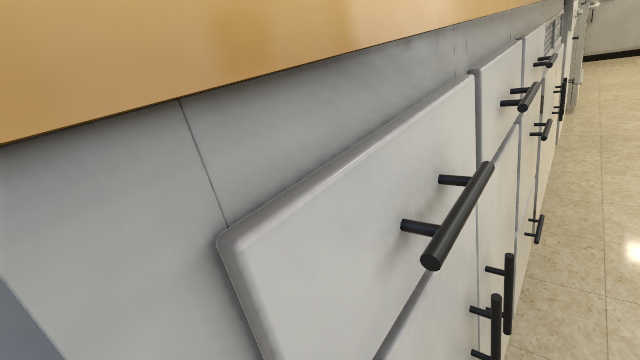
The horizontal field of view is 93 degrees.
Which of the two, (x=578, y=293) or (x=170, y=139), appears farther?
(x=578, y=293)

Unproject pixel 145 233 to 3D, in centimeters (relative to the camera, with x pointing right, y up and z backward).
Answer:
(-5.6, -1.7, -9.8)

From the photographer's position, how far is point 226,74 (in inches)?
2.57

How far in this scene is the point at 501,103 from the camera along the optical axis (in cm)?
42.4

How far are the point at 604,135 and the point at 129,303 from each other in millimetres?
2672

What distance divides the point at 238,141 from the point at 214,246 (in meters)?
0.04

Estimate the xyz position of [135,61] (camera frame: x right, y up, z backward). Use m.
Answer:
(-0.032, 0.020, -0.052)

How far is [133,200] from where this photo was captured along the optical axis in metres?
0.09

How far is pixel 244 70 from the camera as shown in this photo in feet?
0.23

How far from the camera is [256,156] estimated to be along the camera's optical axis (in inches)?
5.09

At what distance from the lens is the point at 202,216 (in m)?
0.11

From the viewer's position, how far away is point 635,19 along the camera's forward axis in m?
3.56

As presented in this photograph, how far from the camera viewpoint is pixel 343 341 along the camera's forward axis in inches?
6.47

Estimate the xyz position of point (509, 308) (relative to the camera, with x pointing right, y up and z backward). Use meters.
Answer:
(0.281, -0.191, -0.450)

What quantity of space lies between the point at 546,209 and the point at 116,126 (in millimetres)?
1715

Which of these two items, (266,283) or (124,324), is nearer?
(124,324)

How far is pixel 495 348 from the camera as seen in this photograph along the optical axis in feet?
1.28

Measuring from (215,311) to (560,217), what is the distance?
1.63m

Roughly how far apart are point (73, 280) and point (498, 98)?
1.557ft

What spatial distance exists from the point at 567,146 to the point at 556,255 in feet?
3.79

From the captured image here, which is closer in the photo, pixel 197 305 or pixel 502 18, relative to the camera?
pixel 197 305

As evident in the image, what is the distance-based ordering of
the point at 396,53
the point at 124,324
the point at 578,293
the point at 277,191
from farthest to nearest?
the point at 578,293, the point at 396,53, the point at 277,191, the point at 124,324

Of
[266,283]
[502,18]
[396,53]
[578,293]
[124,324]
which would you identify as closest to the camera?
[124,324]
